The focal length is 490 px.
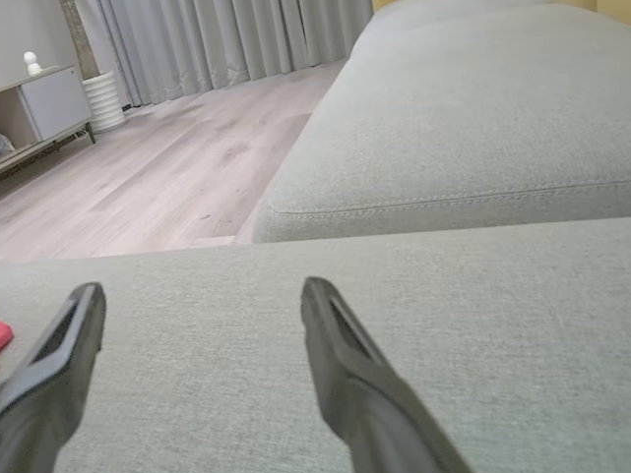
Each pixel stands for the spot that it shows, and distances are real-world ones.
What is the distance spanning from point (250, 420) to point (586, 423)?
12.6 cm

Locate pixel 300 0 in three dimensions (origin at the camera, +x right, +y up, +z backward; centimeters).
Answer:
(-10.7, 156.9, -335.6)

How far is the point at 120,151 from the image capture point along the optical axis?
249.0 cm

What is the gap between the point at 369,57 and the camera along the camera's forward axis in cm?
117.0

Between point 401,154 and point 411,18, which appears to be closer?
point 401,154

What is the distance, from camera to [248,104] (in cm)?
282.3

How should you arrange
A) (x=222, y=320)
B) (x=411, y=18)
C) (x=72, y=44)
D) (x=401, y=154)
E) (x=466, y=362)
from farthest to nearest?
1. (x=72, y=44)
2. (x=411, y=18)
3. (x=401, y=154)
4. (x=222, y=320)
5. (x=466, y=362)

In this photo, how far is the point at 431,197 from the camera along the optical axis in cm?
52.4

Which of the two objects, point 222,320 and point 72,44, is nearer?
point 222,320

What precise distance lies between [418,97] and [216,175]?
1.193m

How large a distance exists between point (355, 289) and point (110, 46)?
3.984m

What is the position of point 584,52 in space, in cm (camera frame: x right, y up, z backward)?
(36.5, 25.5, -78.2)

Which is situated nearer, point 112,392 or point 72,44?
point 112,392

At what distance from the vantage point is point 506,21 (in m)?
1.160

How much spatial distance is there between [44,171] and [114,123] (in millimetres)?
781

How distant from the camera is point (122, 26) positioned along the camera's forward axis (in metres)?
3.545

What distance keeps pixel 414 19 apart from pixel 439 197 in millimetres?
1294

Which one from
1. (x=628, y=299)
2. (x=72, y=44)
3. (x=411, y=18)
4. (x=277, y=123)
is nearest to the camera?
(x=628, y=299)

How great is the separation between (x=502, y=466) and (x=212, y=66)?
378.4cm

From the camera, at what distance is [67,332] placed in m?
0.085

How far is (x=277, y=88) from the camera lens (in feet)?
10.248

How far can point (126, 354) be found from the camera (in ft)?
0.897

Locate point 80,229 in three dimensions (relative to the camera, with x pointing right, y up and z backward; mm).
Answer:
(-813, 28, -1576)
